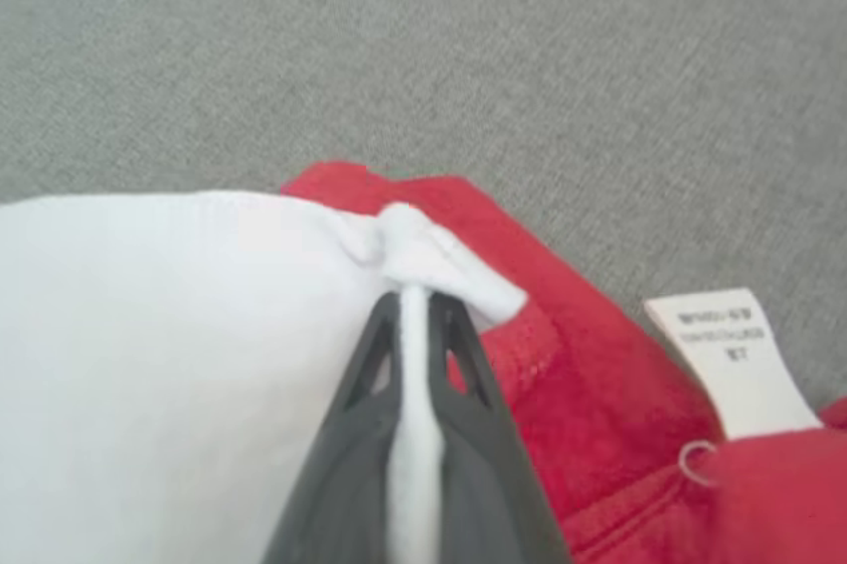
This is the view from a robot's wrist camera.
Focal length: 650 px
If you measured the white label with a tape, what would you get along its longest side?
A. 5 cm
B. 3 cm
B

Estimate the camera's range to the white label.
A. 26 cm
B. 13 cm
C. 111 cm
D. 54 cm
B

